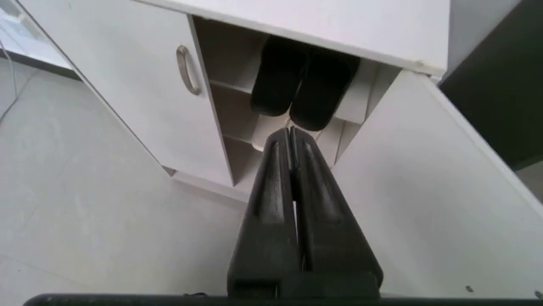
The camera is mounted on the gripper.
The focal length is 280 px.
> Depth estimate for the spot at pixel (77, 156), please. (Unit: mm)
about 1125mm
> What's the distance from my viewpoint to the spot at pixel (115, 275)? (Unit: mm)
about 952mm
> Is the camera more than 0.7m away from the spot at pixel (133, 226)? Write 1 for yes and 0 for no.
1
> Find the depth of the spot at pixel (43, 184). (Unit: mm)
about 1081mm
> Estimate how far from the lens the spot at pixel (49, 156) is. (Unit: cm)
about 112.9cm
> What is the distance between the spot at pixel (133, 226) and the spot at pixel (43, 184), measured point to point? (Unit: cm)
about 41.8cm
